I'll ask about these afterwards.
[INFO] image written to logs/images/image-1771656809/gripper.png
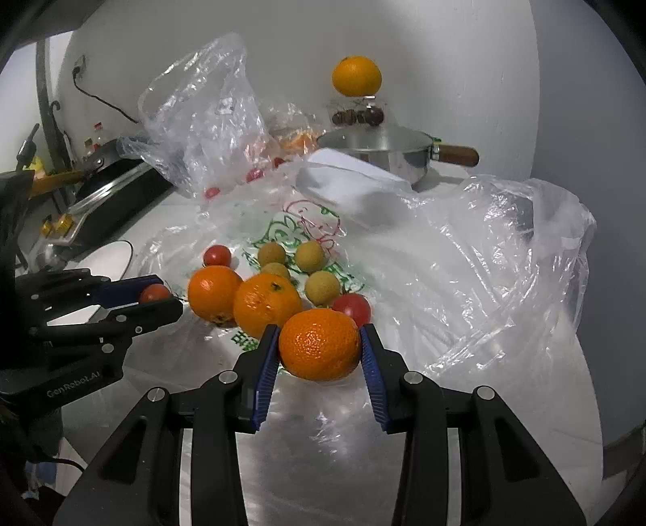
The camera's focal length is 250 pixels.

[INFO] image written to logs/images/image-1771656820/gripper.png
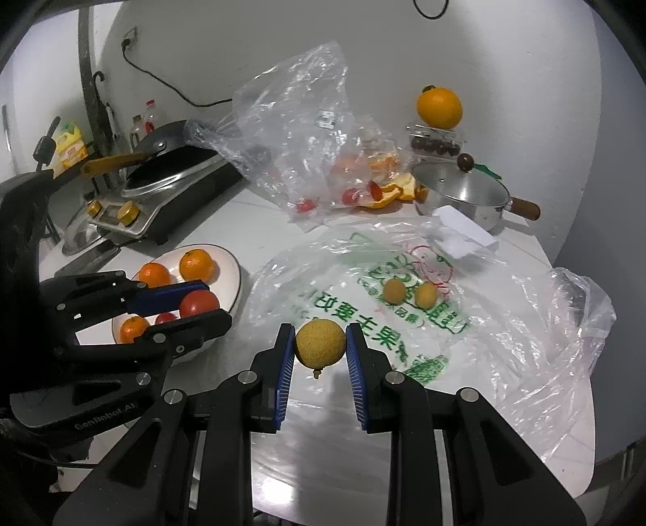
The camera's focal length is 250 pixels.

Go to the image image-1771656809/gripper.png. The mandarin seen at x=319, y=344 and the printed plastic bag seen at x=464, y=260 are 9.2 cm apart.
